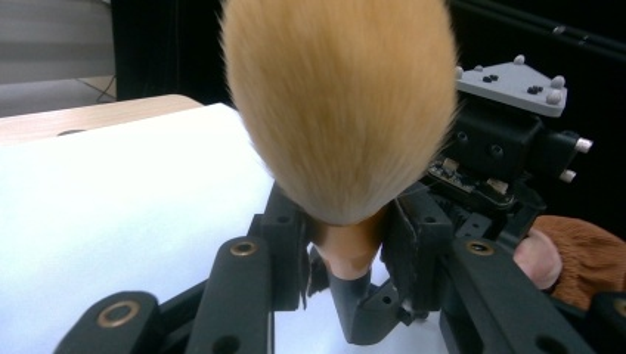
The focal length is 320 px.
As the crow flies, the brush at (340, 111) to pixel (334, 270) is 5.7 cm.
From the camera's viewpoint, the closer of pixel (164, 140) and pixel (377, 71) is pixel (377, 71).
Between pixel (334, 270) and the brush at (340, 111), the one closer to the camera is the brush at (340, 111).
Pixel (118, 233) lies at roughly 28.3 cm from the camera.
